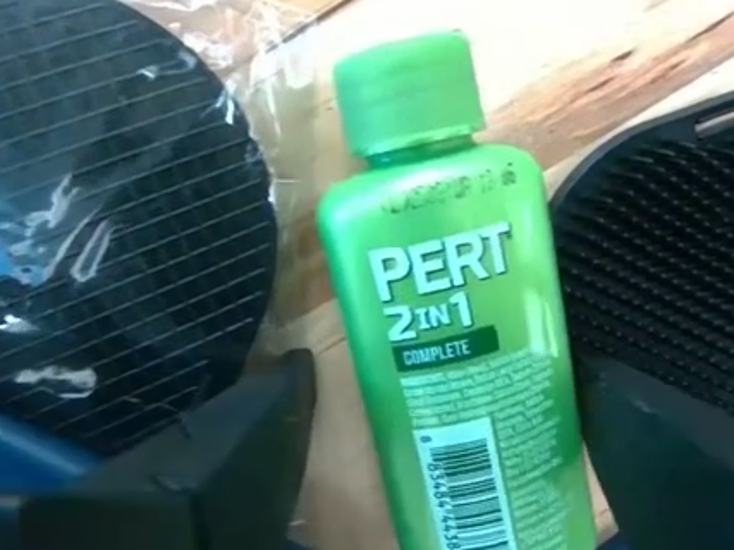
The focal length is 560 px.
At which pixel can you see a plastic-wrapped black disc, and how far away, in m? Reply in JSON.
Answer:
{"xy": [43, 196], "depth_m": 0.087}

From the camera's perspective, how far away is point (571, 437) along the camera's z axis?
0.096 m

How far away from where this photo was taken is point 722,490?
0.202 feet

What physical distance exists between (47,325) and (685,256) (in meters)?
0.122

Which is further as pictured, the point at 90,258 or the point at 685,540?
the point at 90,258

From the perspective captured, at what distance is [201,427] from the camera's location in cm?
7.4

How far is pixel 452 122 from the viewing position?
8.5cm

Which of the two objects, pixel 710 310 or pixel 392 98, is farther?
pixel 710 310

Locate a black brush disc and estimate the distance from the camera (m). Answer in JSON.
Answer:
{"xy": [733, 246], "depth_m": 0.117}

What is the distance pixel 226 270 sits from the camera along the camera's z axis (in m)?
0.095

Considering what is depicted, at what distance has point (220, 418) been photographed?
7.7 centimetres

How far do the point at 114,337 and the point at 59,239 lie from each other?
1.7 centimetres

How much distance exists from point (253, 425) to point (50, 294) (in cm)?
4.1

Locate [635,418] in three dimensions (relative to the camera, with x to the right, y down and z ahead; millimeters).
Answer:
(39, 21, 79)

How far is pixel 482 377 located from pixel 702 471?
1.29 inches

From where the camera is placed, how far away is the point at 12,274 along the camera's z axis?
0.286 feet

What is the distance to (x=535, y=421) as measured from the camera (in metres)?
0.091

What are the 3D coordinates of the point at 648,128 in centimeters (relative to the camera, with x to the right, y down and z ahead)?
(5.6, -2.9, 10.9)

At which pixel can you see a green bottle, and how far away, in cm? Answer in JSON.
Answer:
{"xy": [451, 317], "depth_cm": 8.5}

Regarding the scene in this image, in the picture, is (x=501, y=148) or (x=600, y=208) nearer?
(x=501, y=148)
